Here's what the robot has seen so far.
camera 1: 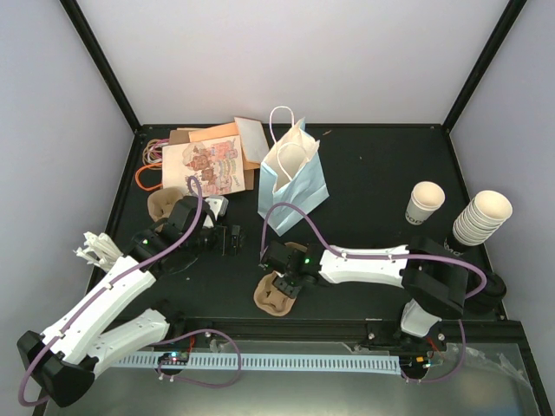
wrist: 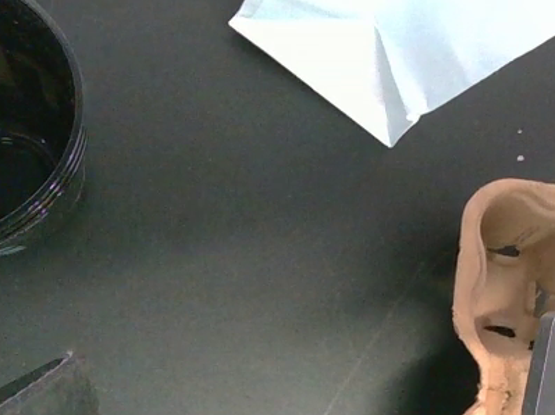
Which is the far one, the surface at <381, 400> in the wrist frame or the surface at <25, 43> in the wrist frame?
It's the surface at <381, 400> in the wrist frame.
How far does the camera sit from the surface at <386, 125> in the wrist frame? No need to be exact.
It's about 29 cm away.
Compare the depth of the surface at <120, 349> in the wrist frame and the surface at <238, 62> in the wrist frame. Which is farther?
the surface at <238, 62> in the wrist frame
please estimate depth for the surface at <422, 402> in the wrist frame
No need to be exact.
Somewhere near 28 cm.
